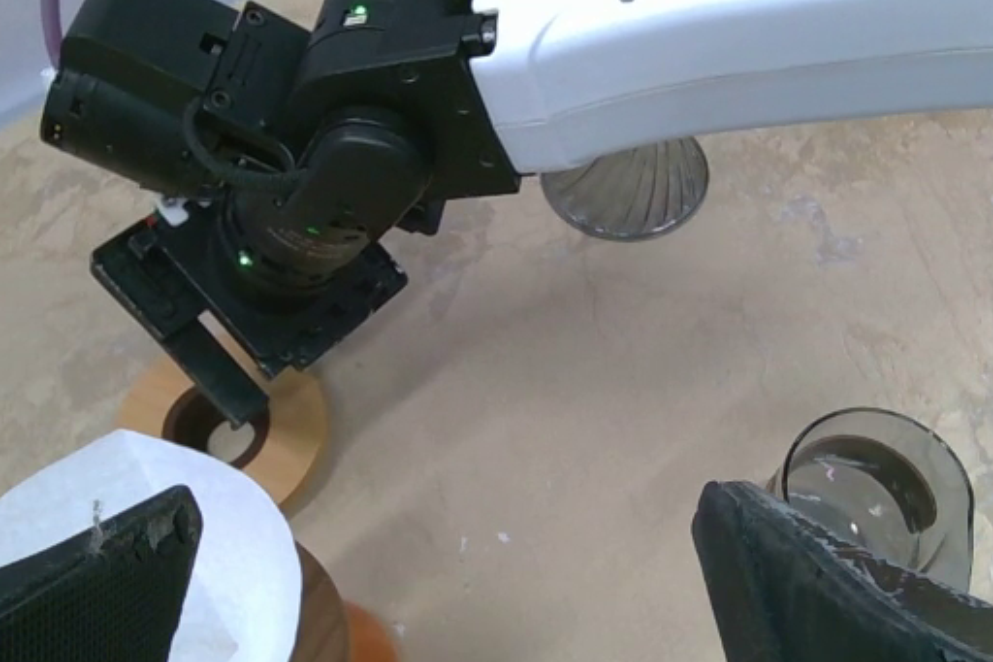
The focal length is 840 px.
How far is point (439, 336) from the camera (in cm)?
50.7
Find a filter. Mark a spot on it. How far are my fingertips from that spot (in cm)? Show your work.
Where the fingertips would meet: pixel (463, 502), depth: about 14.8 cm
Filter: pixel (629, 197), depth: about 53.8 cm
Forward = object depth - fingertip depth = 53.8 - 14.8 = 39.0 cm
Right of the fingertips: about 8.6 cm
Down from the fingertips: about -13.1 cm
Straight-line distance = sqrt(forward^2 + right^2 + down^2) = sqrt(39.0^2 + 8.6^2 + (-13.1)^2) = 42.0 cm
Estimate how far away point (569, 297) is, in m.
0.513
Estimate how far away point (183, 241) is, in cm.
36.2
